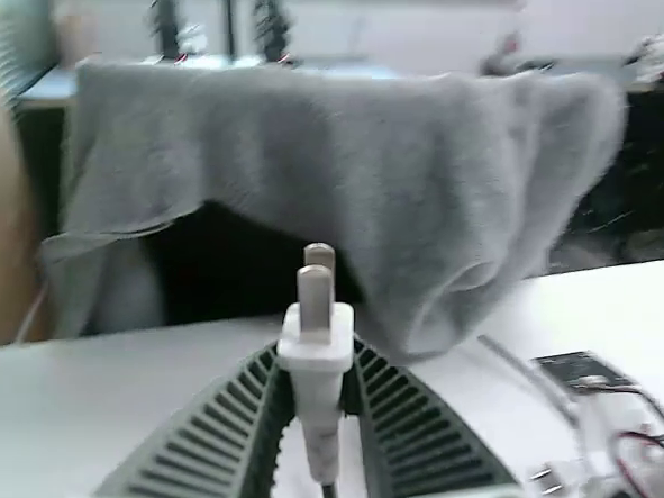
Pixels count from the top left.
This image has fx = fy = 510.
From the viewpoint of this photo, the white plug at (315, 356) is 4 inches away.
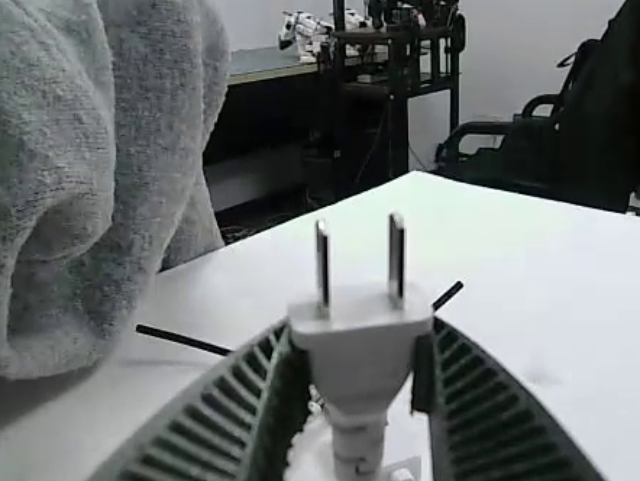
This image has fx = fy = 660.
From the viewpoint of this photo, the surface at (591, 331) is 17 inches away.
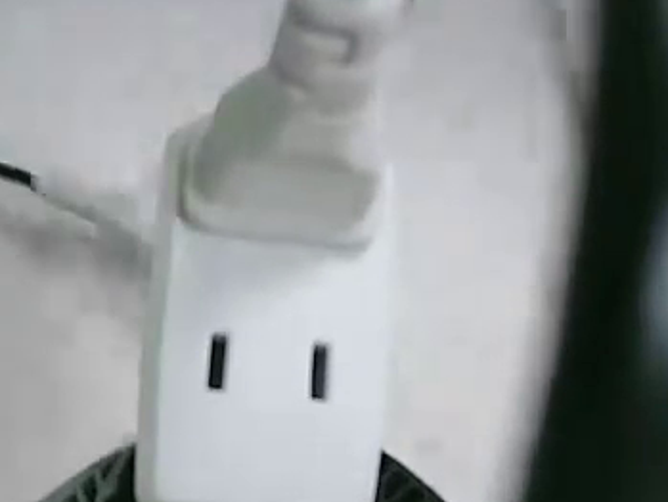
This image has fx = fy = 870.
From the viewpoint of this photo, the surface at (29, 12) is 8 inches away.
